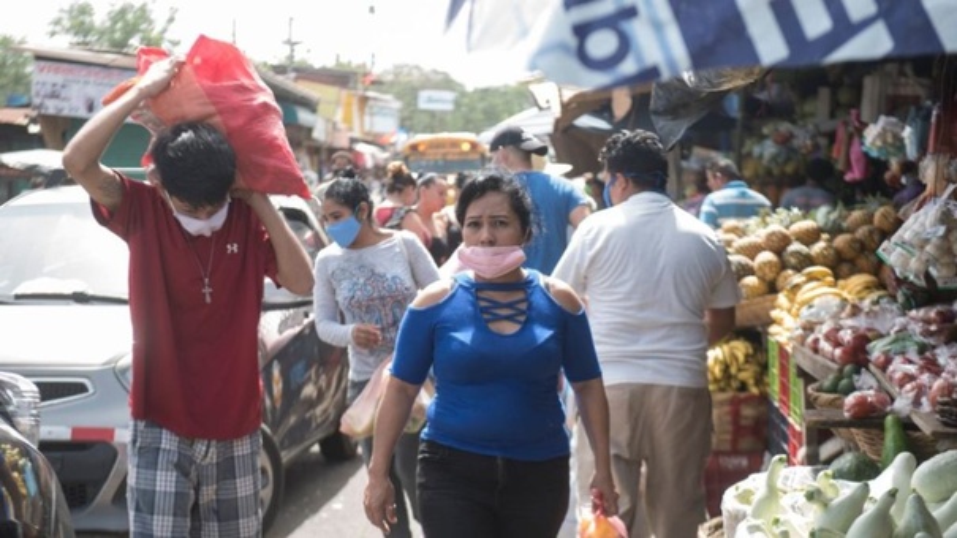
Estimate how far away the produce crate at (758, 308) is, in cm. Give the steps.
Opposite edges: (735, 307), (774, 307)
True span ≈ 23.9 cm
Span in pixels = 774 - 735 = 39 px
Focal length ≈ 1340 px
Distance = focal length * true span / span in pixels = 1340 * 23.9 / 39 = 821.2 cm
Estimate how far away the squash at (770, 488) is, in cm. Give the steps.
Opposite edges: (786, 455), (758, 520)
True span ≈ 24.6 cm
Span in pixels = sqrt((786 - 758)^2 + (520 - 455)^2) = 71 px
Distance = focal length * true span / span in pixels = 1340 * 24.6 / 71 = 464.3 cm
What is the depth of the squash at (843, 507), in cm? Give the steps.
Opposite edges: (865, 482), (828, 529)
True span ≈ 18.6 cm
Span in pixels = sqrt((865 - 828)^2 + (529 - 482)^2) = 60 px
Distance = focal length * true span / span in pixels = 1340 * 18.6 / 60 = 415.4 cm
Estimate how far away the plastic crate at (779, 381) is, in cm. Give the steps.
Opposite edges: (779, 342), (779, 408)
True span ≈ 36.7 cm
Span in pixels = 408 - 342 = 66 px
Distance = focal length * true span / span in pixels = 1340 * 36.7 / 66 = 745.1 cm
